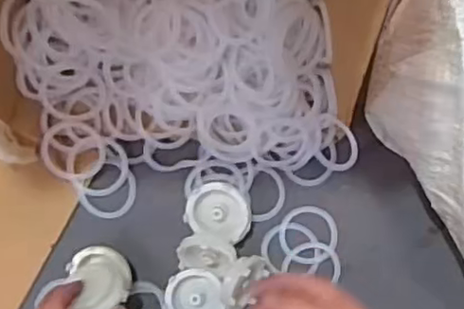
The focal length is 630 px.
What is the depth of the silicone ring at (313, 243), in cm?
61.7
